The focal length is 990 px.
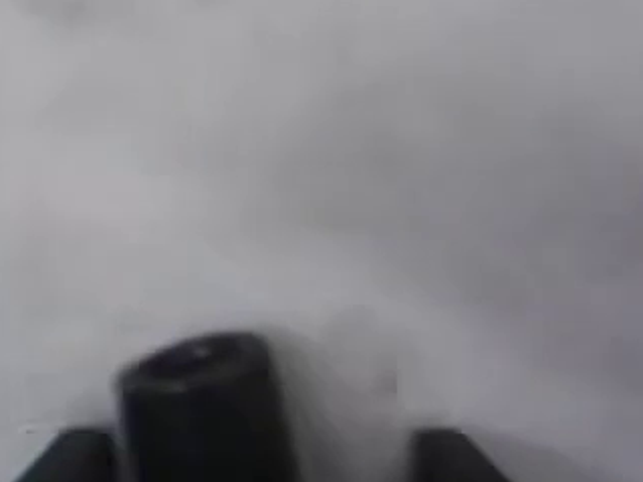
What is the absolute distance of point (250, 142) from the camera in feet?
0.378

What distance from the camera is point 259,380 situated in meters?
0.110

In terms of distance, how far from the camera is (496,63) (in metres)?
0.115

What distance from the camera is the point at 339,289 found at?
0.118m

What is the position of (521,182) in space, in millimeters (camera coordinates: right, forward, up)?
(23, 117, 7)

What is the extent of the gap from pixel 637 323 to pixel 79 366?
6.7cm

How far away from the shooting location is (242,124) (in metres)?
0.115

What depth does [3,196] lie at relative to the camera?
0.116 metres

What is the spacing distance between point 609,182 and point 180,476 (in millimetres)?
60

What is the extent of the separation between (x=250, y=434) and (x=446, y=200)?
0.035m

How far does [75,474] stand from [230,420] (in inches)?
0.70

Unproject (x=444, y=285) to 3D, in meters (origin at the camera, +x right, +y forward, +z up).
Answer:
(0.015, 0.119, -0.005)

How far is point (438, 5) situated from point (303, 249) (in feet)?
0.106

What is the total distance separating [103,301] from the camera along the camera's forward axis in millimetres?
118

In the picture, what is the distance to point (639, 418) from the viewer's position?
0.122 metres

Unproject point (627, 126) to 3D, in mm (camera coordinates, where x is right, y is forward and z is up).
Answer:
(35, 116, 13)

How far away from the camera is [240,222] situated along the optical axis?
117 millimetres
